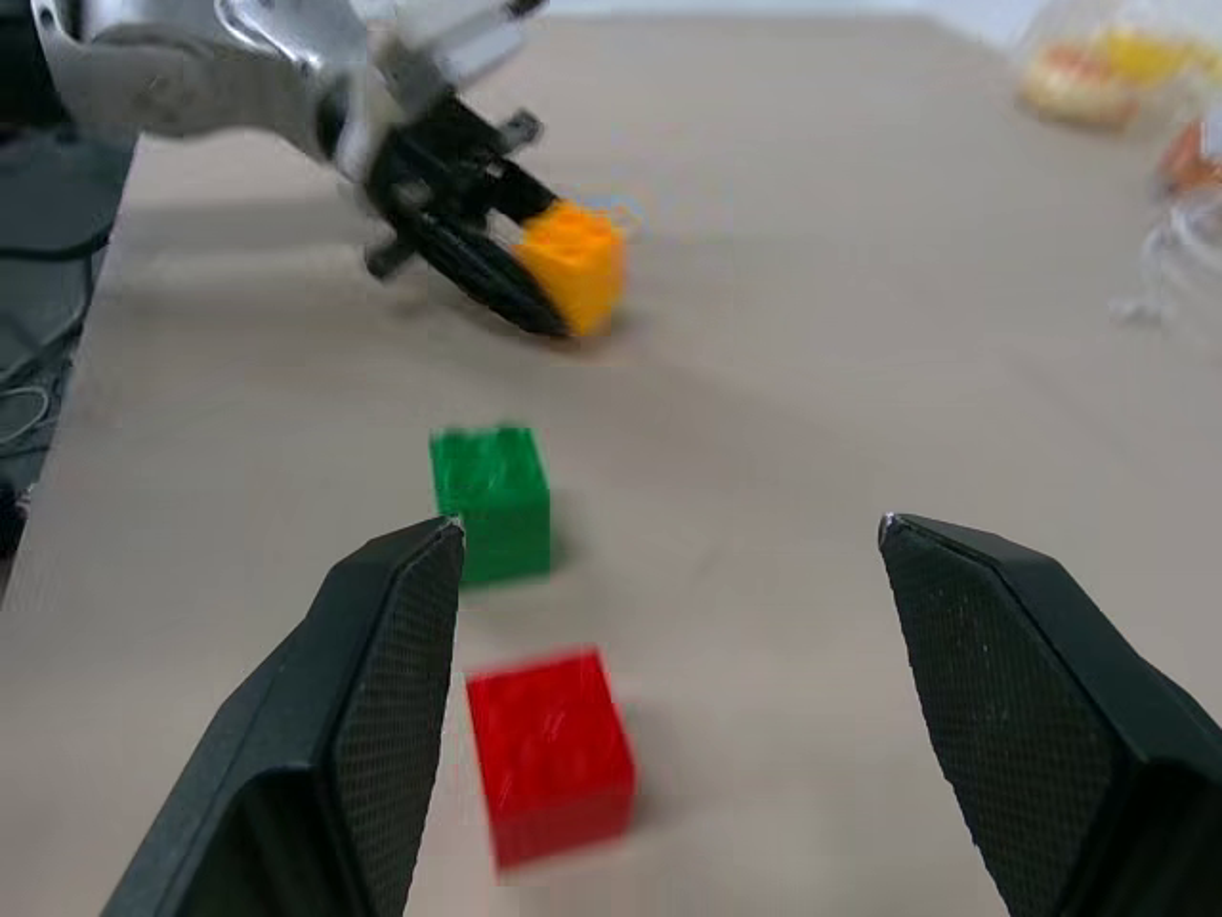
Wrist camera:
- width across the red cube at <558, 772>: 3.1 centimetres.
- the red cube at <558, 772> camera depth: 15.6 centimetres.
